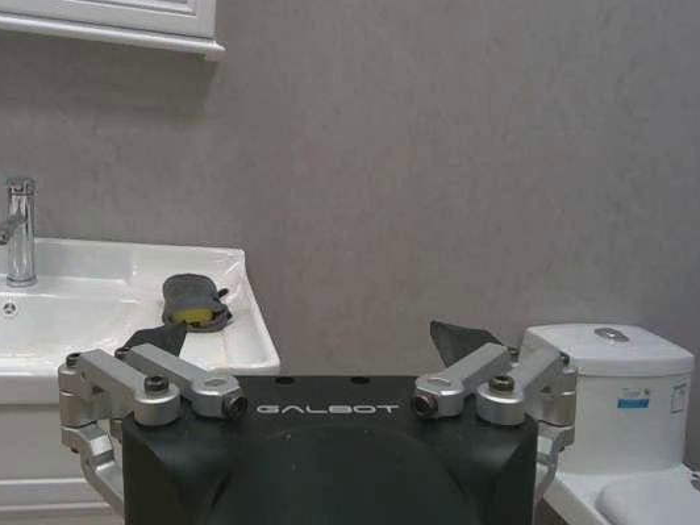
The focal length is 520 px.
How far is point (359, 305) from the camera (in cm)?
113.5
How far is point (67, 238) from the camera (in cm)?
99.0
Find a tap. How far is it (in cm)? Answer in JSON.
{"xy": [20, 212], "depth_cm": 87.5}
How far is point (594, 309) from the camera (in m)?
1.244
